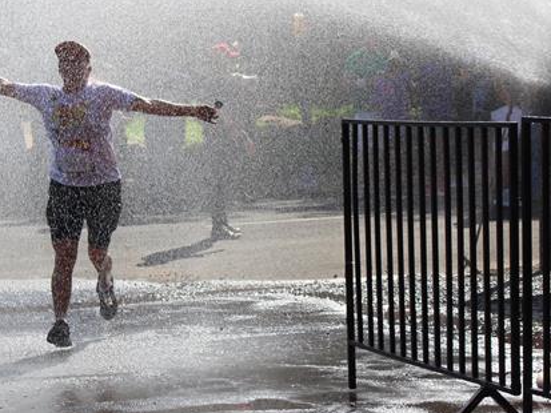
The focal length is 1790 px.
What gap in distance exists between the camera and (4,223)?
19.4 m

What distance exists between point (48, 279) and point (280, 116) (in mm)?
15174

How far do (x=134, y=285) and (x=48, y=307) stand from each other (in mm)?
1166

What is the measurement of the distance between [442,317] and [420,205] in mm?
3053

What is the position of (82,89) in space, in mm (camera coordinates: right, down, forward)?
(-1124, -679, 10388)

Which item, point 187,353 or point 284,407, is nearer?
point 284,407

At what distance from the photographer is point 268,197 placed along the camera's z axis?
72.0 feet

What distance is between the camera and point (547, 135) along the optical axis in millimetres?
6975

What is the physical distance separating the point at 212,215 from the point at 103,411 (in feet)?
29.3

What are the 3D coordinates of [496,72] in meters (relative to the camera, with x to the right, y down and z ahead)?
(2.12, -1.28, 17.17)

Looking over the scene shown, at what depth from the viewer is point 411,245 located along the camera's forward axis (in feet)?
26.7

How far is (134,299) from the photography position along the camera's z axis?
12428mm

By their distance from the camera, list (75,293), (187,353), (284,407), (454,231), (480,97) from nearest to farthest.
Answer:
(284,407)
(187,353)
(75,293)
(454,231)
(480,97)

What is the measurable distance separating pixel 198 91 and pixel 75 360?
412 inches

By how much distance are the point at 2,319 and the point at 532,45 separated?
644 cm

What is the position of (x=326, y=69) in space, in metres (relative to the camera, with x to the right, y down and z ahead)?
(0.80, -2.15, 28.13)

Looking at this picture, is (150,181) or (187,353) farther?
(150,181)

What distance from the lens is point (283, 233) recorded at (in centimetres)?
1713

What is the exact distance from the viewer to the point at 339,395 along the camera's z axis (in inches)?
334

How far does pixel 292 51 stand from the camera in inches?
1123

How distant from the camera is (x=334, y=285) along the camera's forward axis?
505 inches

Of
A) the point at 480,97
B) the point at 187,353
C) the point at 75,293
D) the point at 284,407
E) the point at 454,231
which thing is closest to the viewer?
the point at 284,407

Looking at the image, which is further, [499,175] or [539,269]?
[539,269]
